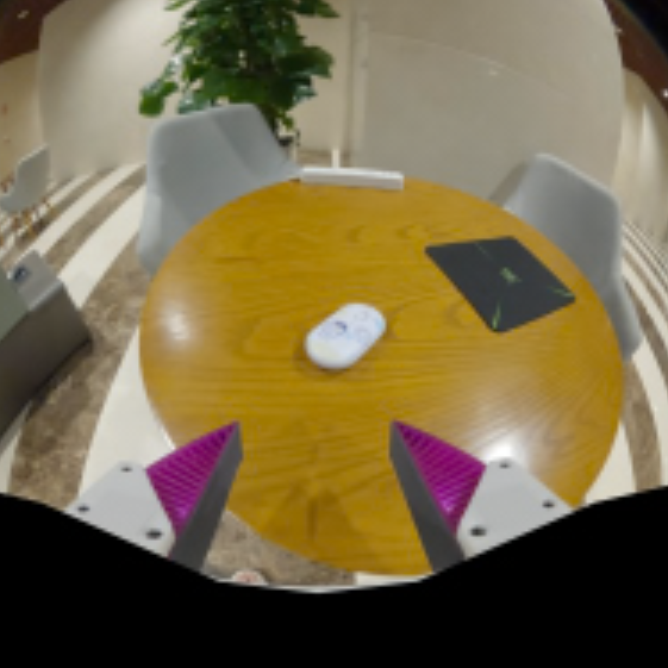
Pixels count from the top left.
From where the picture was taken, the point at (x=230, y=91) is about 41.1 inches away.
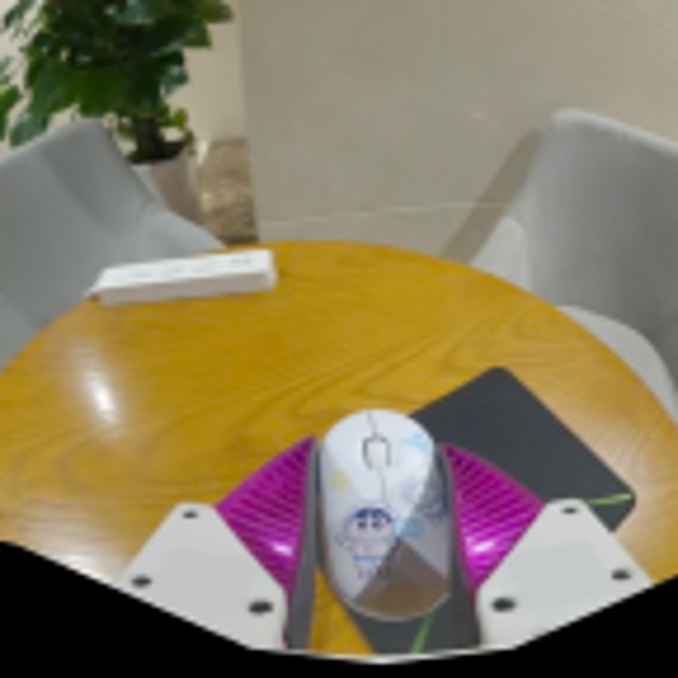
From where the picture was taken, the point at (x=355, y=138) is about 32.8 inches away.
